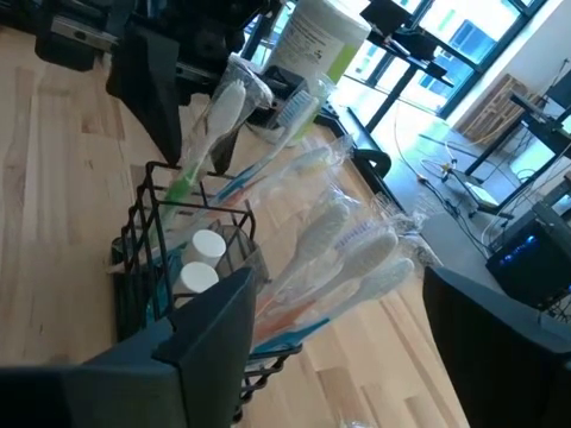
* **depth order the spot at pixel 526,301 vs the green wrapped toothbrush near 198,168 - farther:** The spot at pixel 526,301
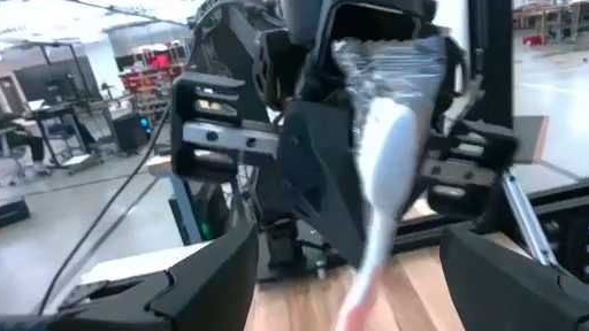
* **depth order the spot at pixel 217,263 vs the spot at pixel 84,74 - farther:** The spot at pixel 84,74
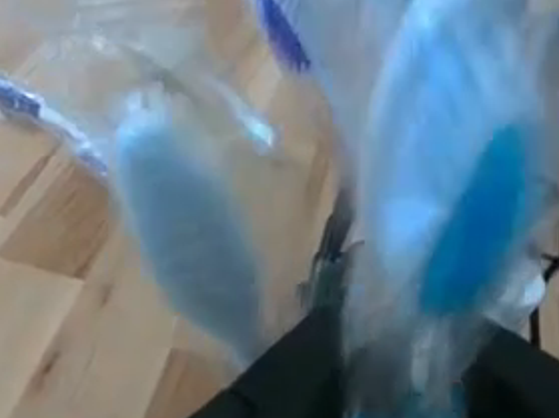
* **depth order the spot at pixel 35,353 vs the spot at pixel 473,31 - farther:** The spot at pixel 35,353
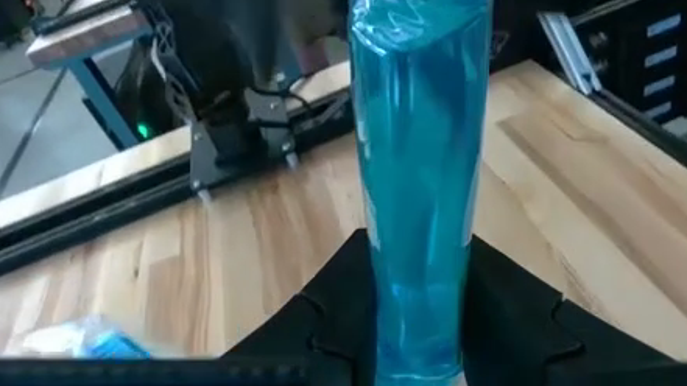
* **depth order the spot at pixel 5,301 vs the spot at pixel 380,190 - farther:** The spot at pixel 5,301
